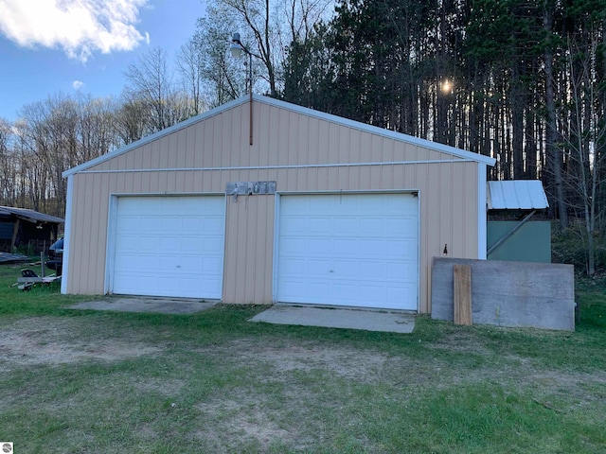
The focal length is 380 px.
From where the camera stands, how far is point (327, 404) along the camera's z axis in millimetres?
3148

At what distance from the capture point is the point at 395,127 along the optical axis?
645 inches

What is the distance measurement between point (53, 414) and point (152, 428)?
867 mm

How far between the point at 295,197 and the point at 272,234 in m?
0.88

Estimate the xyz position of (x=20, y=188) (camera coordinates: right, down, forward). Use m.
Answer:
(-21.17, -2.87, 28.48)

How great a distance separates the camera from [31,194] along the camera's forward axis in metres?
28.3

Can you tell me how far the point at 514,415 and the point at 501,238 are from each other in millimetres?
5033

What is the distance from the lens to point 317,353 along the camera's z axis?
4.60 metres

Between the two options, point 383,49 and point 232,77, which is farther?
point 232,77

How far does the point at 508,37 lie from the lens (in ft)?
42.5

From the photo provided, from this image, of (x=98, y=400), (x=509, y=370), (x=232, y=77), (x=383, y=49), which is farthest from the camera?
(x=232, y=77)

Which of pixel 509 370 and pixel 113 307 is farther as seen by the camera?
pixel 113 307

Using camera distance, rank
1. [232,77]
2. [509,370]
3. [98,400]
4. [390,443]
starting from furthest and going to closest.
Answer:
[232,77], [509,370], [98,400], [390,443]

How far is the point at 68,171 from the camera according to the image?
8.52 metres

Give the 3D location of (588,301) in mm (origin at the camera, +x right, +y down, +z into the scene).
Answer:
(6042, 1573, 8047)

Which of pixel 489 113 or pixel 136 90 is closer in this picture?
pixel 489 113

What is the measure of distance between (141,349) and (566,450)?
170 inches

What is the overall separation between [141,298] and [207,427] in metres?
6.05

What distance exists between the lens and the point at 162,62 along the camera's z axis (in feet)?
68.4

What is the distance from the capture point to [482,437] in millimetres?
2602

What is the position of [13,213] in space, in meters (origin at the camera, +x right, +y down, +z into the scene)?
(-13.98, -0.66, 18.38)

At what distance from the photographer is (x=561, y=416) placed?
2.93 meters

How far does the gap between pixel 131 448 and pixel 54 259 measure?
11451 mm
